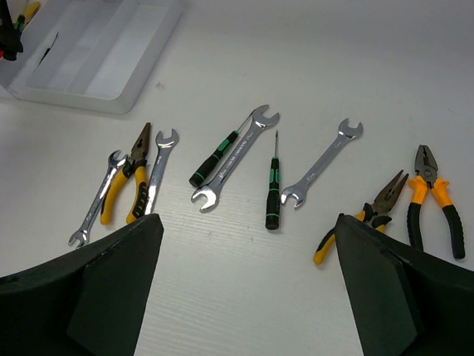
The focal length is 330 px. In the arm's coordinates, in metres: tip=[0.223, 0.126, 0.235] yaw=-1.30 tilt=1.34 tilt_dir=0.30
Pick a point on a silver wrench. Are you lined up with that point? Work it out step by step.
Silver wrench: at (347, 133)
Where the gripper would land if lowered vertically: (277, 295)
Gap right in the image ≈ 0.101 m
Gap up in the image ≈ 0.204 m
Image right, in the arm's axes = (cos(yaw), sin(yaw)) = (cos(-1.30), sin(-1.30)) = (0.267, -0.964)
Image up, in the arm's axes = (-sin(yaw), cos(yaw)) = (0.964, 0.267)
Move = gap right × image right + gap up × image up = 0.101 × (0.267, -0.964) + 0.204 × (0.964, 0.267) = (0.224, -0.043) m
New position = tip + move = (0.223, 0.126) + (0.224, -0.043) = (0.447, 0.083) m
Distance to move = √(0.224² + (-0.043)²) = 0.228 m
Lined up (within 0.02 m)? 0.228 ≥ 0.02, so no
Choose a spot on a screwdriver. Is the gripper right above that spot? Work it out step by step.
Screwdriver: at (205, 169)
Where the gripper would land if lowered vertically: (277, 295)
Gap right in the image ≈ -0.087 m
Gap up in the image ≈ 0.157 m
Image right, in the arm's axes = (cos(yaw), sin(yaw)) = (cos(-1.30), sin(-1.30)) = (0.267, -0.964)
Image up, in the arm's axes = (-sin(yaw), cos(yaw)) = (0.964, 0.267)
Move = gap right × image right + gap up × image up = -0.087 × (0.267, -0.964) + 0.157 × (0.964, 0.267) = (0.128, 0.126) m
New position = tip + move = (0.223, 0.126) + (0.128, 0.126) = (0.351, 0.252) m
Distance to move = √(0.128² + 0.126²) = 0.180 m
Lined up (within 0.02 m)? 0.180 ≥ 0.02, so no
